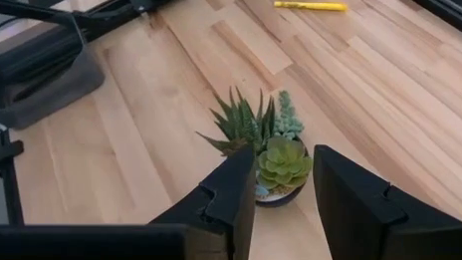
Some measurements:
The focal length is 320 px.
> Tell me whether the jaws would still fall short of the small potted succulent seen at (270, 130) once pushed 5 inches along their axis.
yes
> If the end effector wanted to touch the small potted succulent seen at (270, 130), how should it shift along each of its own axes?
right: 0.2 inches, down: 4.5 inches, forward: 10.2 inches
